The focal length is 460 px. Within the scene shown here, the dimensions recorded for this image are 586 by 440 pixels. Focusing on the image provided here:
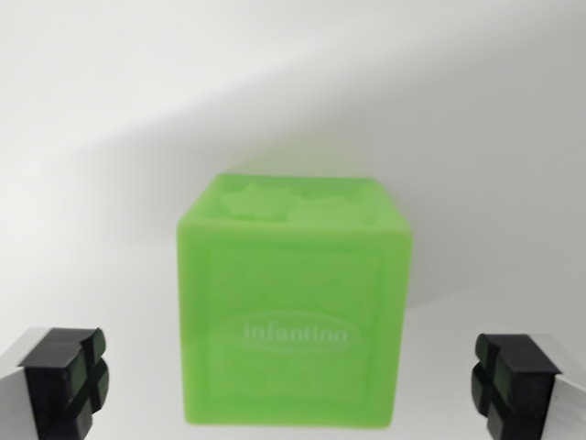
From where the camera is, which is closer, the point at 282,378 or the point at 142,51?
the point at 282,378

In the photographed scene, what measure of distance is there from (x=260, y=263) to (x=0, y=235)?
0.106 meters

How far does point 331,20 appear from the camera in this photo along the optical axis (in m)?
0.138

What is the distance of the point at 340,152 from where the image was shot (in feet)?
0.491

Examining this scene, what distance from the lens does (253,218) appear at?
110 millimetres

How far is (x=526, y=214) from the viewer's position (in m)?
0.156

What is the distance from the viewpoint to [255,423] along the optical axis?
11.7cm

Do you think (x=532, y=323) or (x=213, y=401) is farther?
(x=532, y=323)

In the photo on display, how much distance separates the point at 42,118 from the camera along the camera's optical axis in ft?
0.479

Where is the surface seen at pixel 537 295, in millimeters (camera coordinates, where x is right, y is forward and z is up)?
(84, 165, -26)

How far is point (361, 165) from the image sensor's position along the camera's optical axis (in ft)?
0.495

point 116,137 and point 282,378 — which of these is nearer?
point 282,378

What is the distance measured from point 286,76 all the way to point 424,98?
0.143 feet

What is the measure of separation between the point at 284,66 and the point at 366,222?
0.061 meters

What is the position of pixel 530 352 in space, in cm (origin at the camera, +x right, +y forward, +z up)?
(5.0, 10.2, -2.8)

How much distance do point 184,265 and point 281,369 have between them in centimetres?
3.5

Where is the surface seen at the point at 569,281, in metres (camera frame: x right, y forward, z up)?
(0.094, 0.163, -0.021)

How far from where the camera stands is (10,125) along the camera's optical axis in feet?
0.481

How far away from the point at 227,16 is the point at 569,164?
0.385 feet

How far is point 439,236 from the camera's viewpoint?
15.8cm

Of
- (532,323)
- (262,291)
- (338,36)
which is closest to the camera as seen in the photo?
(262,291)

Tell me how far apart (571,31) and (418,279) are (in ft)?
0.294

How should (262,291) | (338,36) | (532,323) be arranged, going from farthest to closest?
(532,323), (338,36), (262,291)
